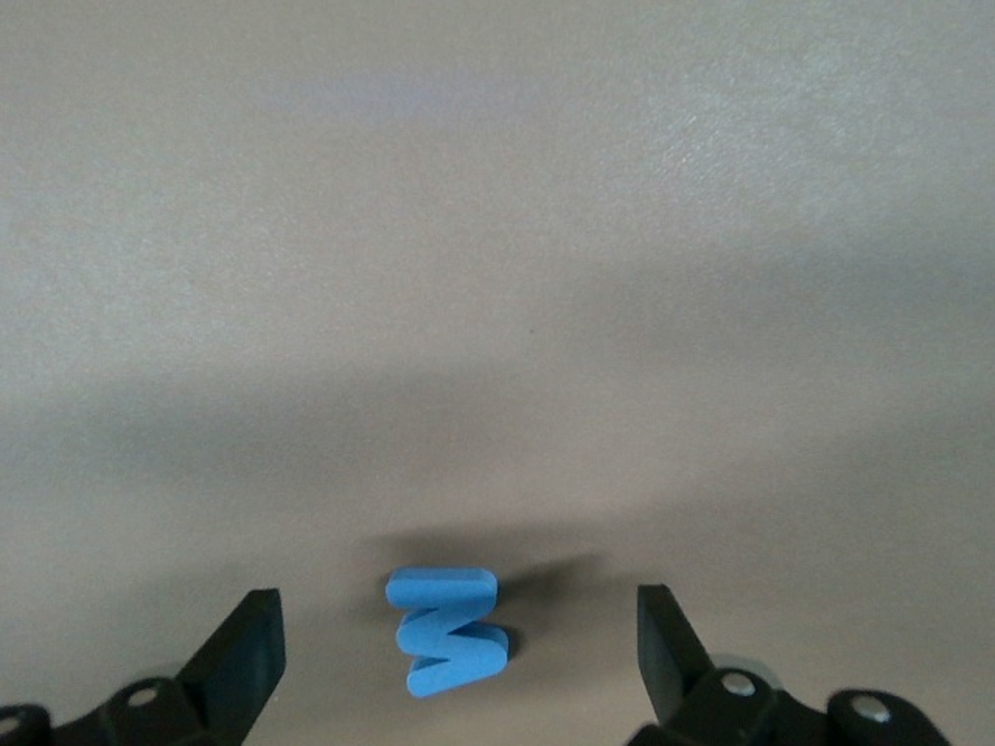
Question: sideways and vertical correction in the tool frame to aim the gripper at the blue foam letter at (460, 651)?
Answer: 0.1 centimetres to the left; 2.4 centimetres down

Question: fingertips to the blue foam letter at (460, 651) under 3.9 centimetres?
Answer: Yes

